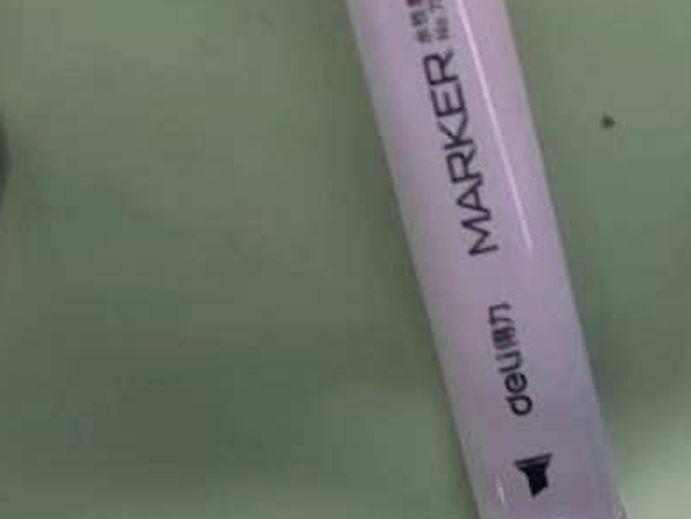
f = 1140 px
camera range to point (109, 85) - 13 cm
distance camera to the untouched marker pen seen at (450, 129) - 12 cm
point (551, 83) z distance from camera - 13 cm
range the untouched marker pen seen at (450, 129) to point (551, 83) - 2 cm
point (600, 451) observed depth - 13 cm
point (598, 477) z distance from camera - 13 cm
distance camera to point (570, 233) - 13 cm
